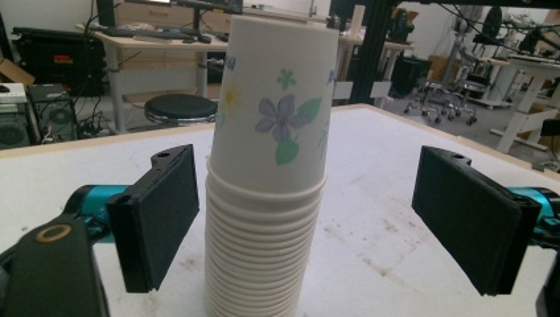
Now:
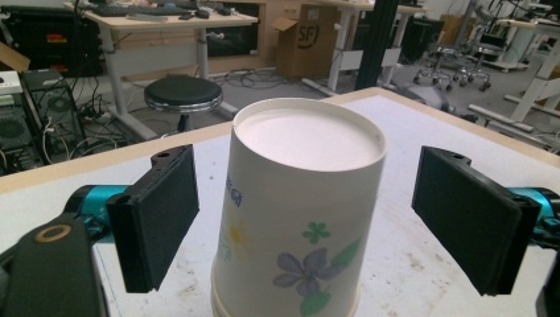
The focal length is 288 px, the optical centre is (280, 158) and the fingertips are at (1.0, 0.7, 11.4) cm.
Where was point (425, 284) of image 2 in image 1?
[398, 242]
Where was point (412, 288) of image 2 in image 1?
[386, 244]
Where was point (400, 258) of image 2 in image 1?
[377, 223]
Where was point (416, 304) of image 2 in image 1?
[389, 255]
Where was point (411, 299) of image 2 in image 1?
[384, 251]
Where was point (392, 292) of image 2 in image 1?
[368, 245]
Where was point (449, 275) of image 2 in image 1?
[420, 236]
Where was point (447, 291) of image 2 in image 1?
[417, 247]
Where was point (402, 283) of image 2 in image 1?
[377, 240]
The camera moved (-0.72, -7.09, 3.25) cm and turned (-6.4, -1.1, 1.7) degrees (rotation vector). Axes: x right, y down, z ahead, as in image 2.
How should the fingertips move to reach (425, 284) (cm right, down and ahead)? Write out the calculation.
Match in image 1: (398, 242)
Lens distortion: small
With the camera's turn undone = (398, 242) rotated by (6.4, 1.1, -1.7) degrees = (403, 205)
Disparity in y = 205 − 284 = -79 px
Pixels from centre = 205 − 158 = 47 px
Depth = (focal length × move down − pixels from centre × move ahead) / disparity = (288 × (-7.09) − 47 × 3.25) / (-79) = (-2041.92 − 152.75) / (-79) = -2194.67 / (-79) = 27.8 cm
Right of the camera ≈ 14.3 cm
Down from the camera ≈ 12.3 cm
Offset = (right, down, depth) − fingertips = (14.3, 12.3, 27.8) − (1.0, 0.7, 11.4) = (13.3, 11.6, 16.4) cm
Between the fingers? no
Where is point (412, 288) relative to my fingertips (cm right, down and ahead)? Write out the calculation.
Match in image 1: (386, 244)
Lens distortion: small
With the camera's turn undone = (386, 244) rotated by (6.4, 1.1, -1.7) degrees = (391, 207)
Disparity in y = 207 − 288 = -81 px
Pixels from centre = 207 − 158 = 49 px
Depth = (focal length × move down − pixels from centre × move ahead) / disparity = (288 × (-7.09) − 49 × 3.25) / (-81) = (-2041.92 − 159.25) / (-81) = -2201.17 / (-81) = 27.2 cm
Right of the camera ≈ 12.7 cm
Down from the camera ≈ 12.5 cm
Offset = (right, down, depth) − fingertips = (12.7, 12.5, 27.2) − (1.0, 0.7, 11.4) = (11.7, 11.8, 15.8) cm
Between the fingers? no
